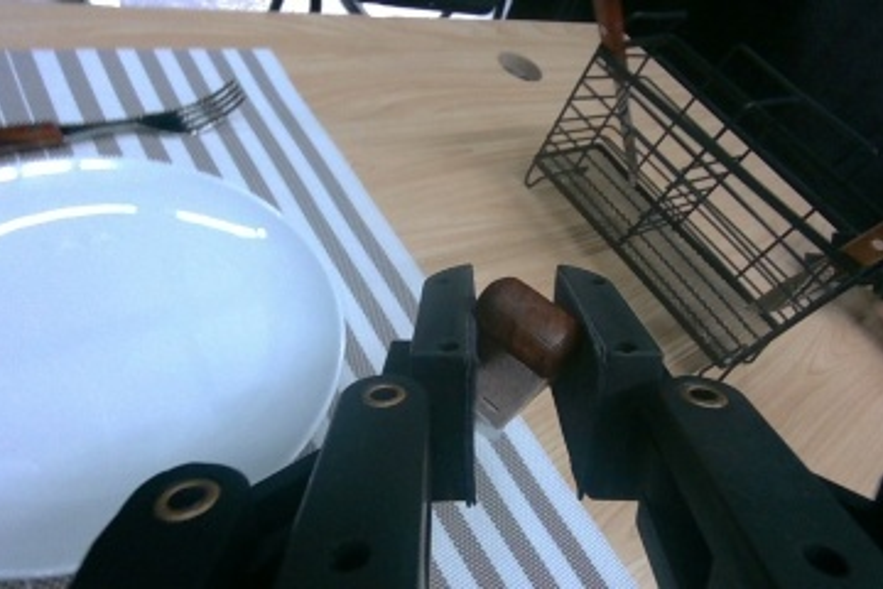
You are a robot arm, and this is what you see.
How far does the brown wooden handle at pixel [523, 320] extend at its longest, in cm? 1.8 cm
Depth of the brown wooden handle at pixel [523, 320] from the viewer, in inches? 3.7 in
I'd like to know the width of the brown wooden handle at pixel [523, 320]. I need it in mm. 11 mm
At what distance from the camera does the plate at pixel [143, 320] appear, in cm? 24.8 cm
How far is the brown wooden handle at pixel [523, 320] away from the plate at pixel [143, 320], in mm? 223 mm
